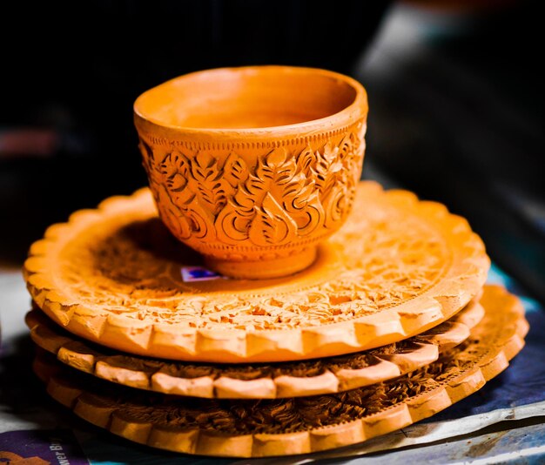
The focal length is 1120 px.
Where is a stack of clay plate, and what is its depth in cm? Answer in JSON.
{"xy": [268, 332], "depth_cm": 49.7}
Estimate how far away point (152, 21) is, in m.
0.66
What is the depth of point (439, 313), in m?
0.51
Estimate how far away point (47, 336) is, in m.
0.54
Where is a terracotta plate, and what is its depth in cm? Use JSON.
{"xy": [296, 412], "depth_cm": 51.3}
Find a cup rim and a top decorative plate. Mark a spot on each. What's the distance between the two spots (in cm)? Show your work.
Cup rim: pixel (278, 130), depth ≈ 50.9 cm
Top decorative plate: pixel (258, 318), depth ≈ 51.9 cm
Gap in the image plane ≈ 8.6 cm
Depth gap = 51.9 - 50.9 = 1.0 cm
Distance = √(gap in the image plane² + depth gap²) = √(8.6² + 1.0²) = 8.7 cm
